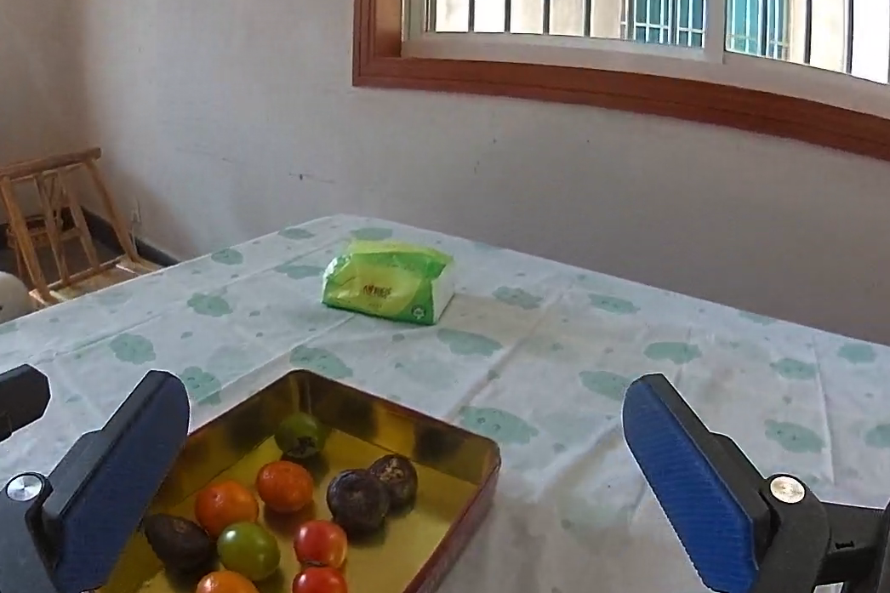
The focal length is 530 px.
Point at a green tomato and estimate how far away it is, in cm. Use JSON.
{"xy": [248, 547], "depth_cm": 24.0}
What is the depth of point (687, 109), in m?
0.762
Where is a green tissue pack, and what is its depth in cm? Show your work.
Pixel: (403, 282)
Opposite edges: (382, 317), (396, 241)
Size in pixels = sqrt((396 - 382)**2 + (317 - 241)**2) = 77 px
Actual size ~ 8.6 cm
Depth = focal length * actual size / size in pixels = 530 * 8.6 / 77 = 59.2 cm
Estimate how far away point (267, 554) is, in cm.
24.2
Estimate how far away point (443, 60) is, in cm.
102.7
